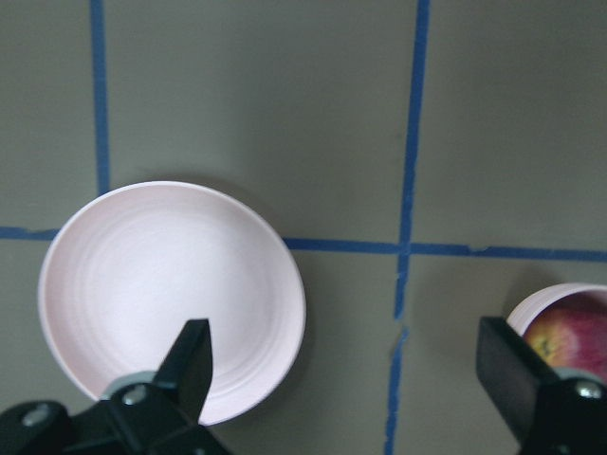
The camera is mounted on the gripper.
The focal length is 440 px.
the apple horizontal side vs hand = right
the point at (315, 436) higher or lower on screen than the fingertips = lower
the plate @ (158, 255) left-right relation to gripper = left
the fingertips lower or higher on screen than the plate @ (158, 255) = lower
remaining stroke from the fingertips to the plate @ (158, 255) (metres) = 0.19
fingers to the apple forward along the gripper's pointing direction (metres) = 0.16
